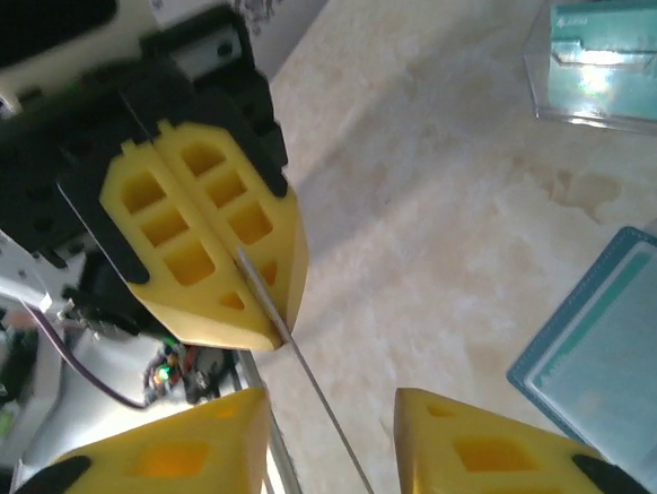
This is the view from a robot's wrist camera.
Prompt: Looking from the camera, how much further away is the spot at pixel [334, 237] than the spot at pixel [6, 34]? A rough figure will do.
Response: 303 mm

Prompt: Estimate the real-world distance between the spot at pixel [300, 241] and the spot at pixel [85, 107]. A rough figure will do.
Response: 72 mm

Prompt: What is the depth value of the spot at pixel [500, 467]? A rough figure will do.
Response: 72 mm

